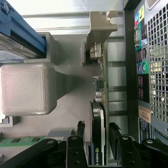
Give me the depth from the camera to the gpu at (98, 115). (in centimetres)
Roughly 14.0 cm
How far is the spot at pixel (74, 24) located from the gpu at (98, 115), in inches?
Roughly 5.9 in
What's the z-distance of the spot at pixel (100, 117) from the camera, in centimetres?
Roughly 13.9 cm
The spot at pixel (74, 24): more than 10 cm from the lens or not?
Yes
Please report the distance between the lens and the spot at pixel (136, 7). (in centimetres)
Roughly 18.8 cm
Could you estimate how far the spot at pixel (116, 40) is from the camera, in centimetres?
Roughly 21.6 cm
